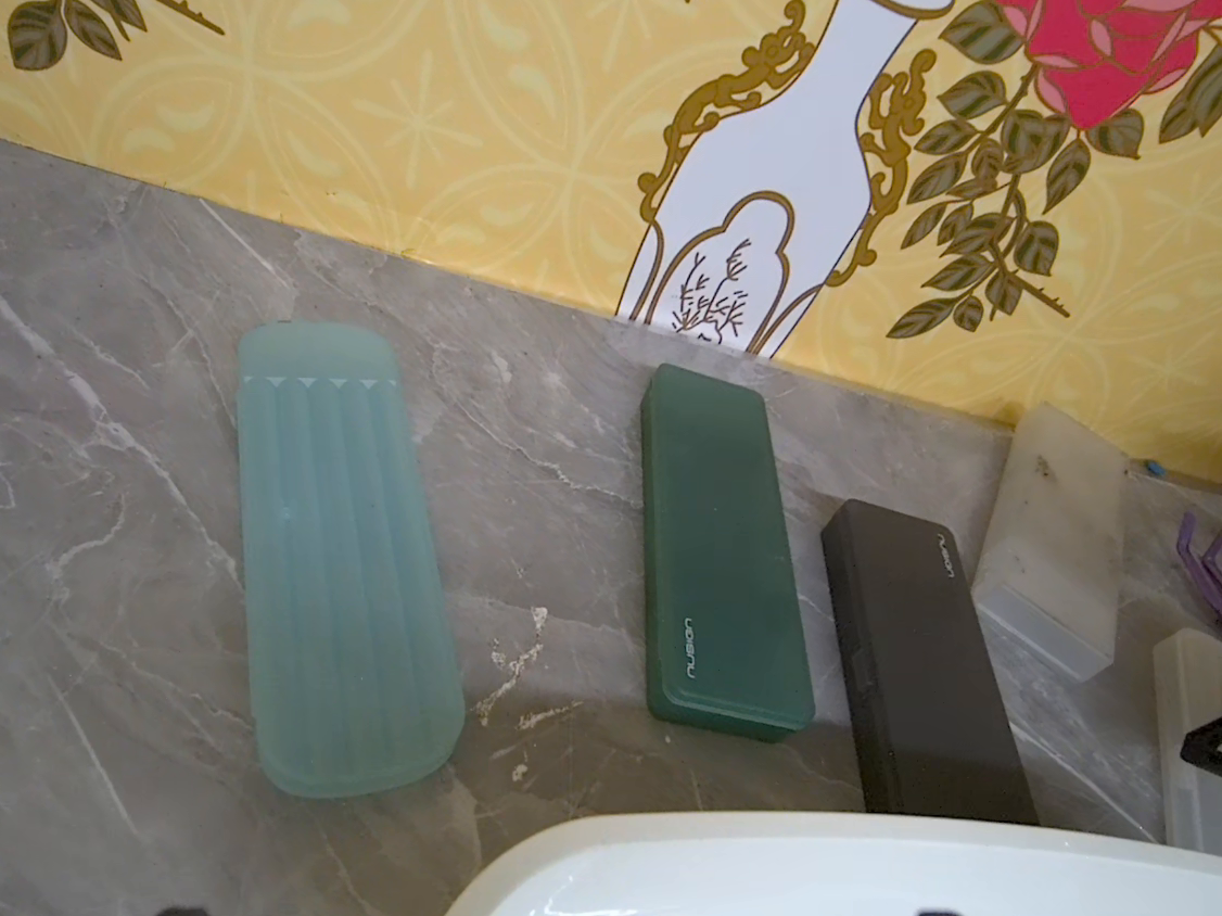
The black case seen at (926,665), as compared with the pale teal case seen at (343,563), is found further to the right in the image.
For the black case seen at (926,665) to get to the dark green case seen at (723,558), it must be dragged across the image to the left.
